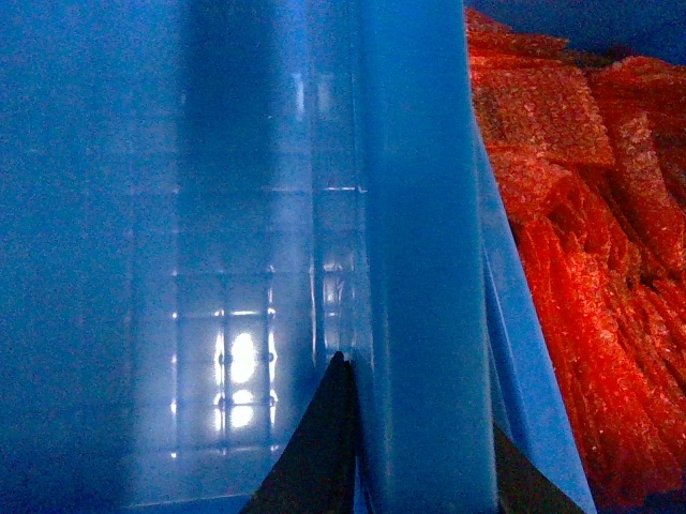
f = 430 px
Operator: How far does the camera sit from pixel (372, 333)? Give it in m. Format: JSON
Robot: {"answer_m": 0.064}
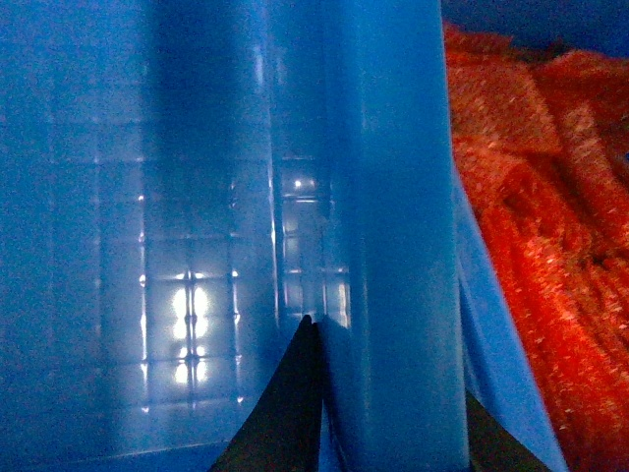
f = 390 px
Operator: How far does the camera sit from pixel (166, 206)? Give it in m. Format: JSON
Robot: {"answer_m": 0.207}
